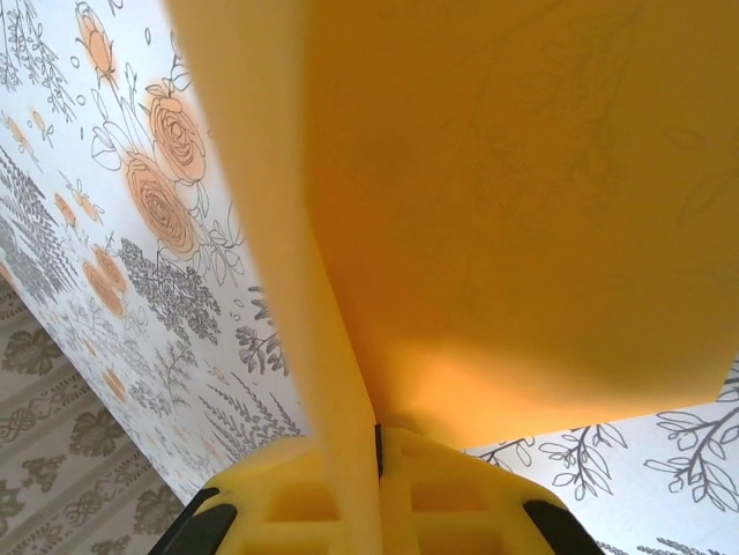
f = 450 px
Next, the distance between the spot at pixel (438, 327) and the spot at pixel (415, 191).
1: 1.6 centimeters
2: 3.2 centimeters
Answer: 2
distance from camera to the spot at pixel (218, 420)?
1: 6.1 centimeters
2: 12.7 centimeters
3: 26.6 centimeters
4: 55.8 centimeters
Answer: 3
Using depth, how far is the spot at pixel (106, 318) from the spot at pixel (401, 371)?
1: 16.6 centimeters
2: 27.7 centimeters
Answer: 2
